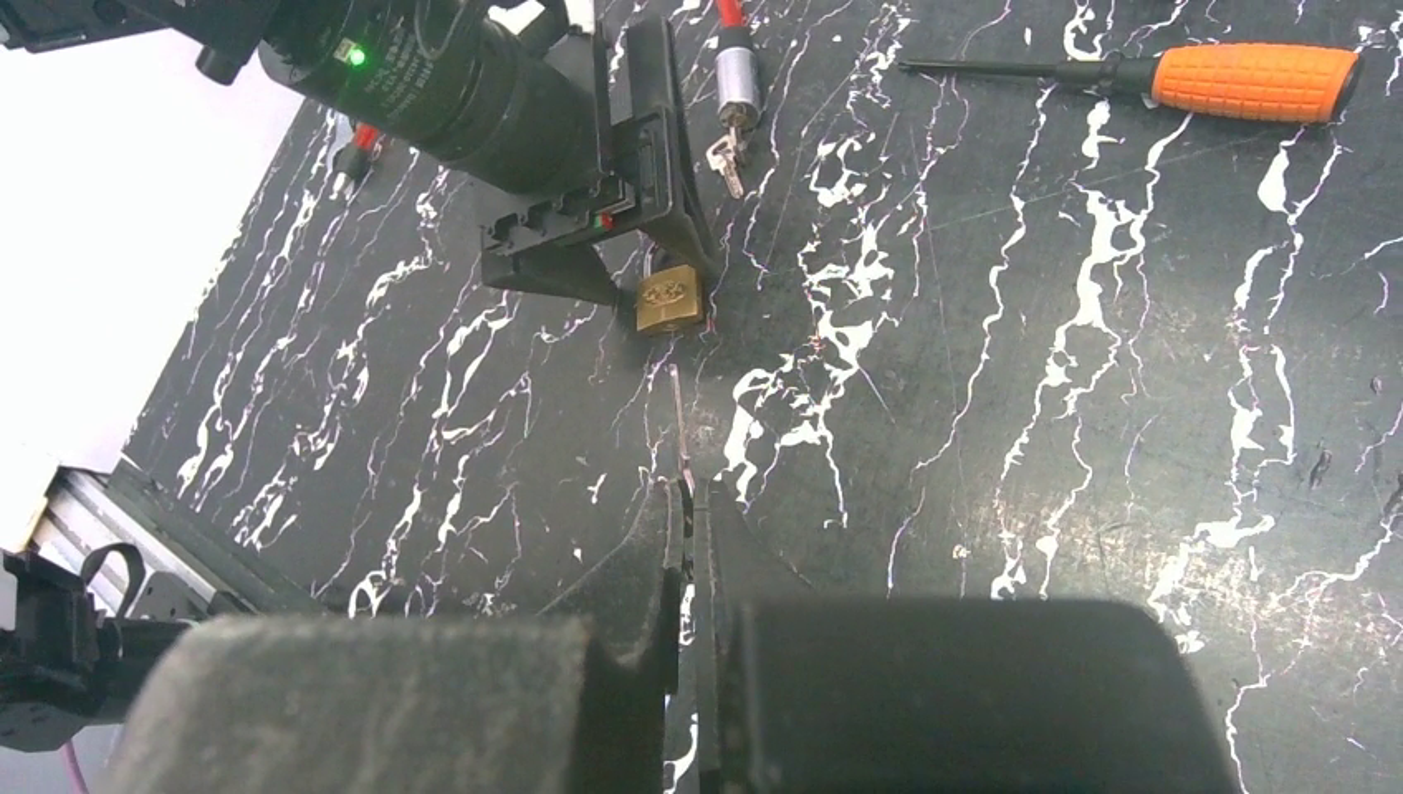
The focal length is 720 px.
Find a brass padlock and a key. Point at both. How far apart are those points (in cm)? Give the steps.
Brass padlock: pixel (669, 290), depth ≈ 38.1 cm
Key: pixel (723, 153), depth ≈ 40.6 cm
Difference across the image ≈ 8.7 cm
Depth difference = 40.6 − 38.1 = 2.5 cm
Total distance = √(difference across the image² + depth difference²) = √(8.7² + 2.5²) = 9.1 cm
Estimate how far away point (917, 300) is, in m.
0.329
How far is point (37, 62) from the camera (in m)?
0.569
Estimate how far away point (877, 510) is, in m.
0.307
